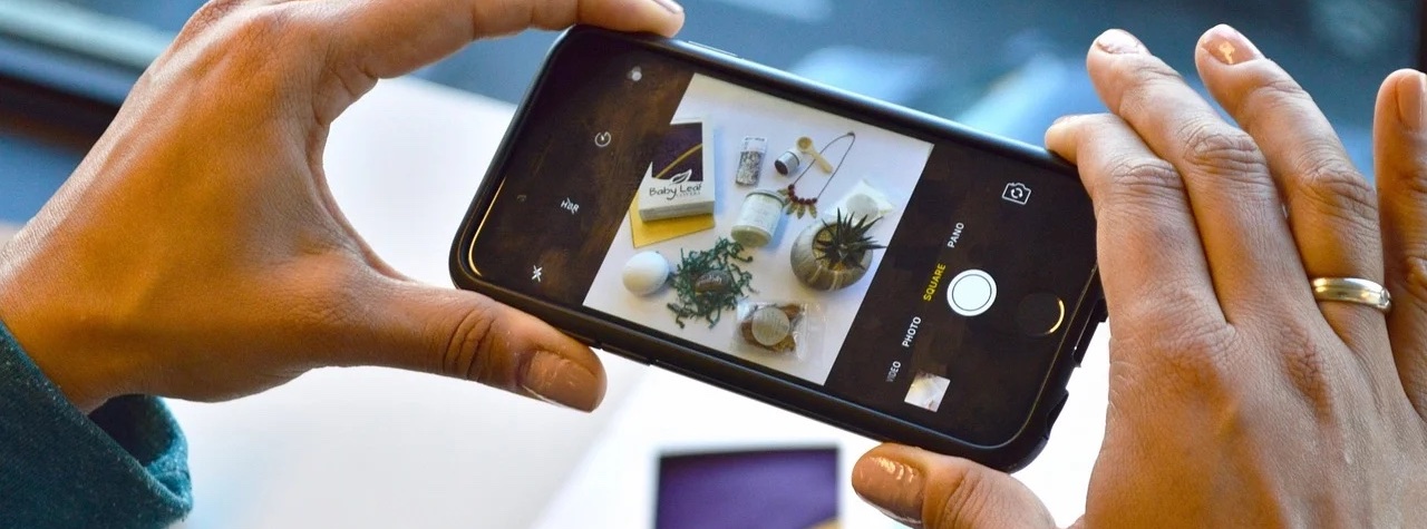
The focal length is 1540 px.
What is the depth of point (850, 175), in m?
0.343
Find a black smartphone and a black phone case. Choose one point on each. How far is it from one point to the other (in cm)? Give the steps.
Black smartphone: at (794, 244), depth ≈ 34.0 cm
Black phone case: at (748, 375), depth ≈ 33.1 cm
Difference across the image ≈ 3.0 cm
Depth difference = 34.0 - 33.1 = 0.9 cm
Distance = √(difference across the image² + depth difference²) = √(3.0² + 0.9²) = 3.1 cm
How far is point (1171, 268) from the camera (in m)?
0.302
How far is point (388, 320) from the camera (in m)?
0.322
